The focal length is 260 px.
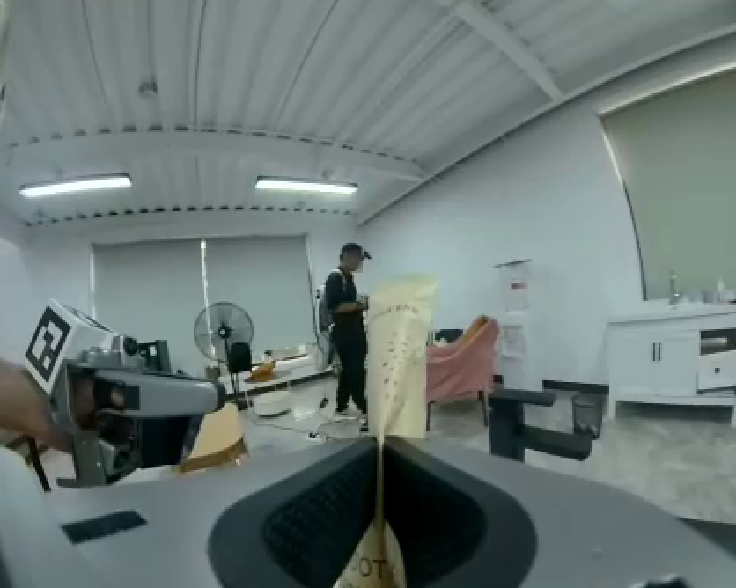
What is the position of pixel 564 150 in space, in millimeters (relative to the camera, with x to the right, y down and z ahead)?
(1978, -1480, 2141)

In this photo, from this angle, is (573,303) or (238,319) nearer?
(573,303)

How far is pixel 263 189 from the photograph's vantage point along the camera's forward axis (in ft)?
11.83

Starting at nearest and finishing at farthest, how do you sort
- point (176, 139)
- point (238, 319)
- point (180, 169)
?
point (176, 139) → point (180, 169) → point (238, 319)

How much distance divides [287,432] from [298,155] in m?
2.85

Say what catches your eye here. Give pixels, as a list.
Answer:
- packet (391,374)

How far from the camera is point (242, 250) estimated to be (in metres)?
4.25

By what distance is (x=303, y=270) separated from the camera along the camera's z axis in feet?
15.71

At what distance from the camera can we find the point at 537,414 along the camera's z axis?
1946mm

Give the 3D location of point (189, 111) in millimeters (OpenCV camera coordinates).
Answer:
(-1543, -1584, 1797)

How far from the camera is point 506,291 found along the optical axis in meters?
2.49

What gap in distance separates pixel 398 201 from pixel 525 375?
3.27 meters

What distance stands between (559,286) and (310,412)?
3.07 meters

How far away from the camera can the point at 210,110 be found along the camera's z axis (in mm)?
1862

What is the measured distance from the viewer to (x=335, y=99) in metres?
2.11

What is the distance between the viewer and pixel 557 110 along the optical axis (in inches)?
82.63

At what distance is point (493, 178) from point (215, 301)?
14.442 feet

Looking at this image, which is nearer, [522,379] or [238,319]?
[522,379]
